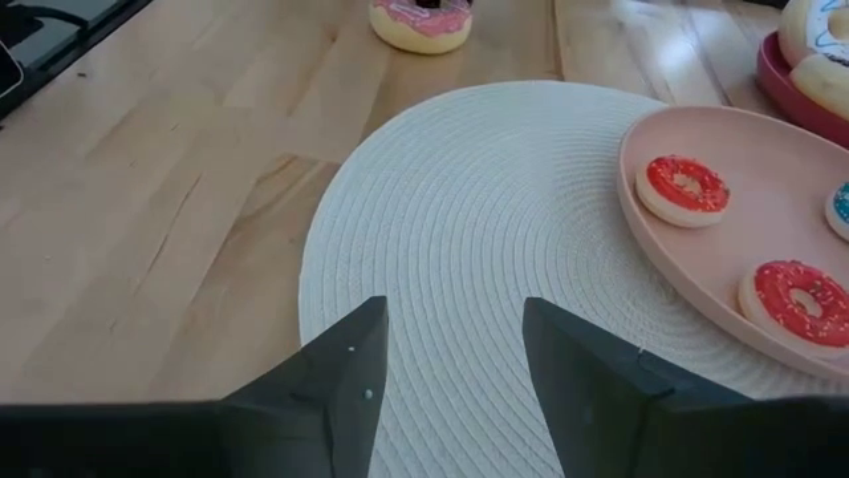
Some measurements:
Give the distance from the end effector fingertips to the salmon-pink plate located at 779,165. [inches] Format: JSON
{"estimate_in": 11.7}

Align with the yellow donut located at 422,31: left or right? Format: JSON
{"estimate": "left"}

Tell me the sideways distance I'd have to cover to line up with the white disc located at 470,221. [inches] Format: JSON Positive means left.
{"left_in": -0.6}

